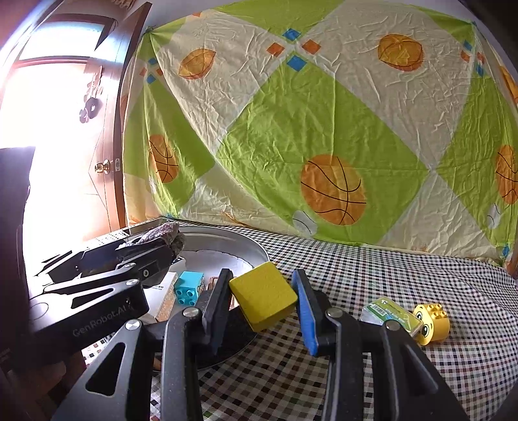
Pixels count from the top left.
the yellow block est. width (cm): 3
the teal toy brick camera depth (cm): 23
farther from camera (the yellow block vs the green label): green label
